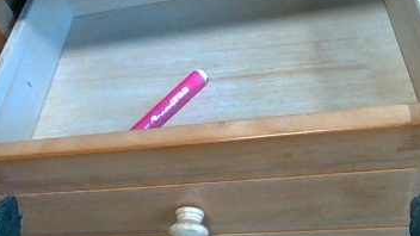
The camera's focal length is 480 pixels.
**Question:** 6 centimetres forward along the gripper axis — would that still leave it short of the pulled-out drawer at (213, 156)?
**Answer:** yes

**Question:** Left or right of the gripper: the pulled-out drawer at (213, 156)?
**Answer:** right

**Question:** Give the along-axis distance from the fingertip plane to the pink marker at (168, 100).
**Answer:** 28.6 centimetres

